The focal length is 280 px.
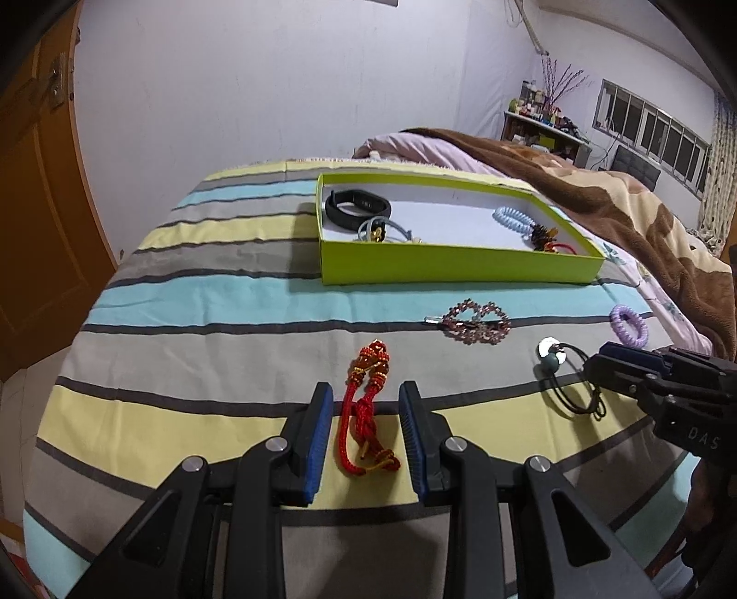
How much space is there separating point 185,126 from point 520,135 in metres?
2.454

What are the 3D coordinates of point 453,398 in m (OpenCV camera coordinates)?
(0.046, 0.042, 0.136)

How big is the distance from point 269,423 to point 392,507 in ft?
0.218

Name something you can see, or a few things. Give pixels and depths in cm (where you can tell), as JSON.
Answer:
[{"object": "black band", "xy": [357, 205]}, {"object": "striped bedspread", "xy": [194, 295], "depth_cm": 17.3}, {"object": "pale blue spiral tie", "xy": [514, 220]}, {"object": "red knotted cord", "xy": [369, 406]}, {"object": "box", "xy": [442, 265], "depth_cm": 18.8}]

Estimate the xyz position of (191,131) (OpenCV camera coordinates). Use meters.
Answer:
(-0.684, -0.733, 0.786)

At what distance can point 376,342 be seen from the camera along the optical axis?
0.150 metres

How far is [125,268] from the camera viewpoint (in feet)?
0.624

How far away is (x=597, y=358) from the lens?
4.95 inches

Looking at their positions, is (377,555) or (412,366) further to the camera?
(412,366)

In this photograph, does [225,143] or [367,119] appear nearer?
[225,143]

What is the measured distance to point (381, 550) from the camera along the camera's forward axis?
3.27 inches

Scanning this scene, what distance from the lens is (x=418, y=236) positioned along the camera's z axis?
244mm

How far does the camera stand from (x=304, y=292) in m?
0.183

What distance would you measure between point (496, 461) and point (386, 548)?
0.058 metres

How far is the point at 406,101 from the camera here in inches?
48.63

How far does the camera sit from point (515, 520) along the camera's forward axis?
56mm

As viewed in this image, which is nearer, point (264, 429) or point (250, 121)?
point (264, 429)

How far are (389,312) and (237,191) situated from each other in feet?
0.886
